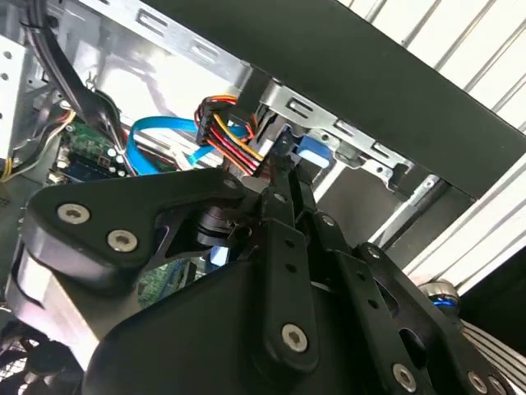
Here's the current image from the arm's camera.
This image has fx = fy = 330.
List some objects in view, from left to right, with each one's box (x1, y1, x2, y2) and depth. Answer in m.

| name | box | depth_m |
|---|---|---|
| black cable bundle | [22, 0, 125, 153] | 0.211 |
| green circuit board | [68, 123, 113, 167] | 0.317 |
| green circuit board | [138, 260, 187, 309] | 0.420 |

